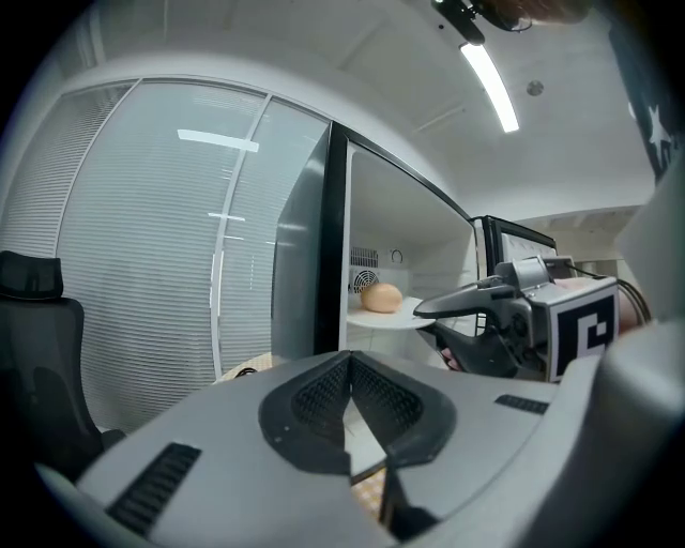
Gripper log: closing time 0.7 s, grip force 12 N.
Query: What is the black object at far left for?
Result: Sitting on
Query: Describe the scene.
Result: A wide-angle view shows an open appliance with a brown, egg-shaped object on a white plate at its opening. A gripper with a black-and-white marker is at the right, beside the plate, and the camera's own dark gripper fingers are in the foreground. Behind are glass panels with blinds and a black office chair.
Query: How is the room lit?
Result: Brightly, with a ceiling strip light
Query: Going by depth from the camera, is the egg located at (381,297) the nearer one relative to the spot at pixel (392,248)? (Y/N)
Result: Y
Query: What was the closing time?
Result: The closing time was 0.7 s.
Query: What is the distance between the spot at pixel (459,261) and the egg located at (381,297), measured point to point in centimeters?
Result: Around 28 cm
